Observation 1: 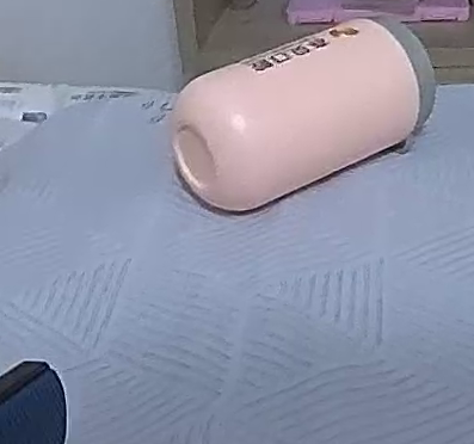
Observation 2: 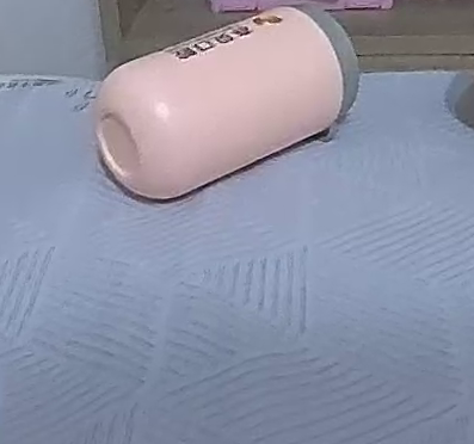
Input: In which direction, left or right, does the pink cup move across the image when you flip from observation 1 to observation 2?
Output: left
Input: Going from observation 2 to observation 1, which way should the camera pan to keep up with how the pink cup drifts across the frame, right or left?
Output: right
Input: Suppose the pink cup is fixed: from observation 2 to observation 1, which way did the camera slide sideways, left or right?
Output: left
